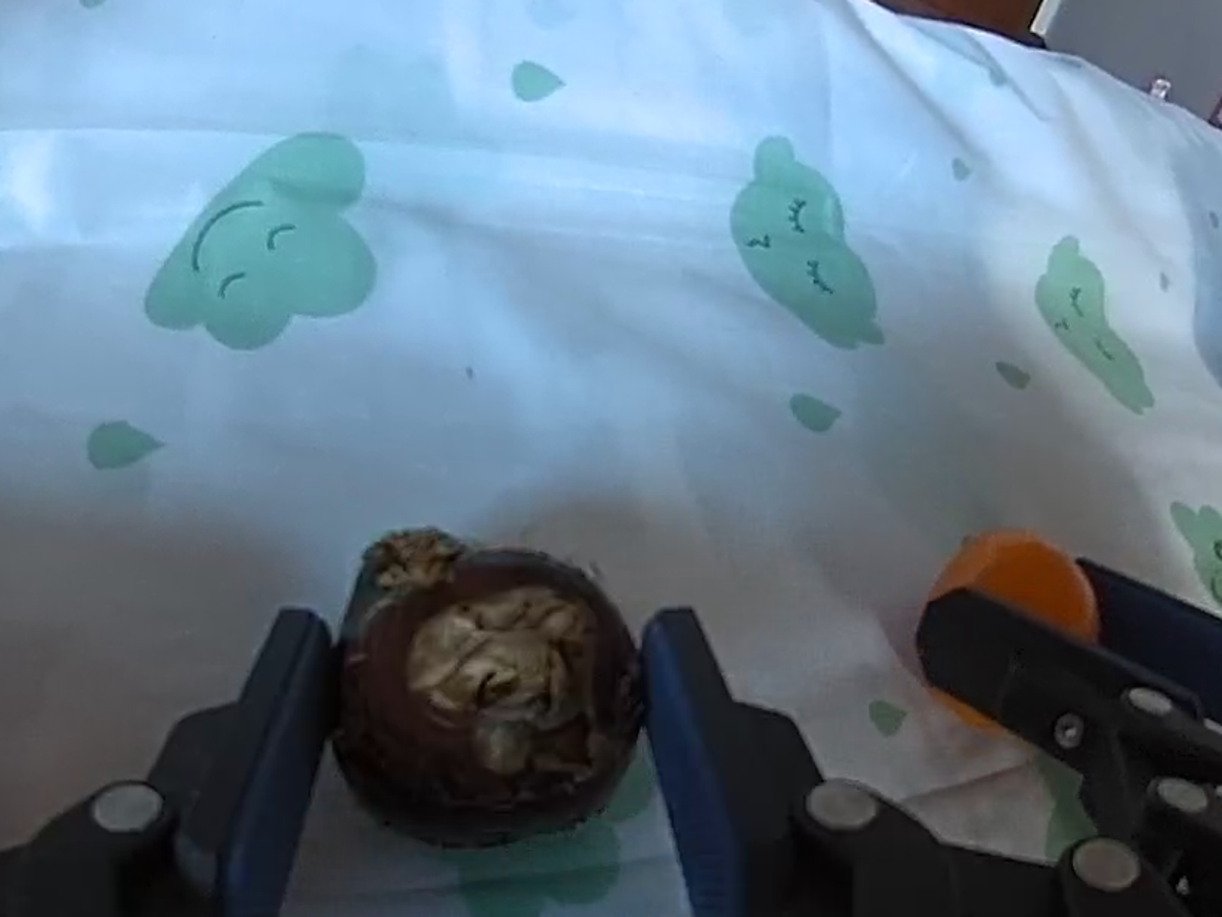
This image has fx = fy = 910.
How wide is the dark brown fruit, for grasping purposes? Measure in cm. Return JSON.
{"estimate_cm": 3.8}
